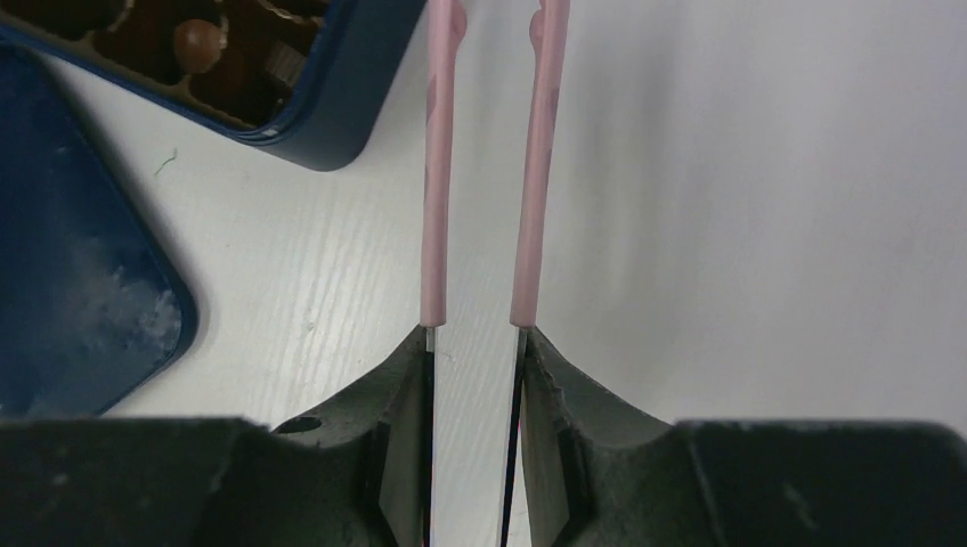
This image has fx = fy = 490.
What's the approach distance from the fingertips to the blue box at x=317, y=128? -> Around 7.2 cm to go.
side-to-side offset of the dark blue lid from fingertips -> Just about 18.5 cm to the left.
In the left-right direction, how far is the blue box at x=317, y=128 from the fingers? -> It comes to 5.8 cm to the left.
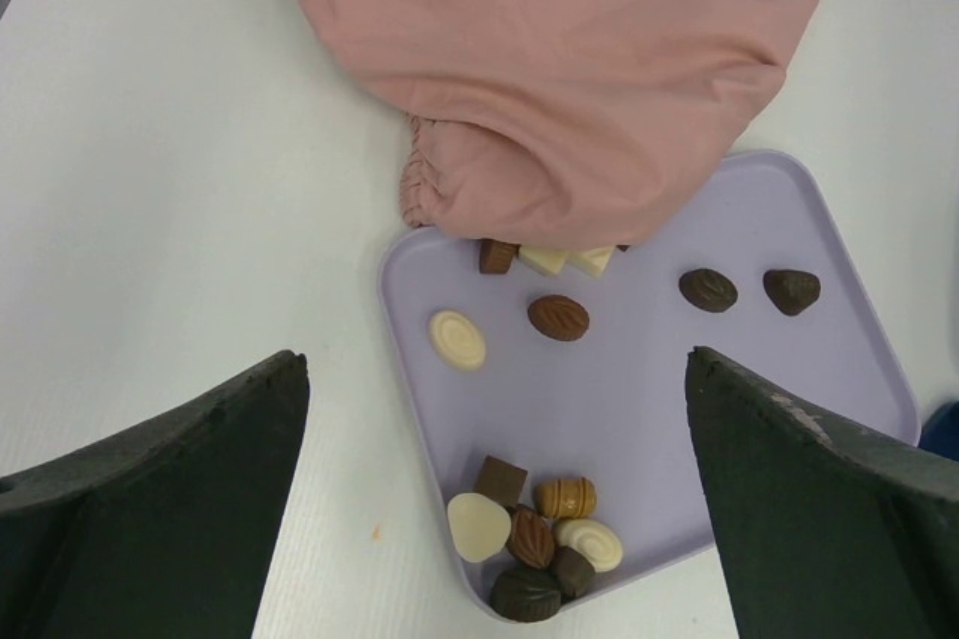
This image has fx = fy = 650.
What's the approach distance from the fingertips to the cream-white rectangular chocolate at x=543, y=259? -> Around 17.2 cm to go.
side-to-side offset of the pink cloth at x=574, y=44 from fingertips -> Just about 4.8 cm to the right.
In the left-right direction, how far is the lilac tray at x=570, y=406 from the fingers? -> It comes to 4.1 cm to the right.
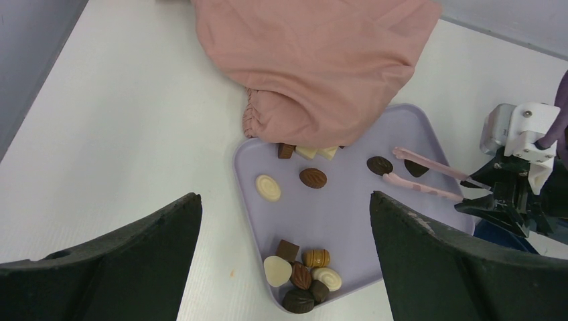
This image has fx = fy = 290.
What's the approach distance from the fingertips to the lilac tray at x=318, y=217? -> Around 10.1 cm to go.
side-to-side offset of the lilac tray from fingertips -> Just about 4.1 cm to the right.
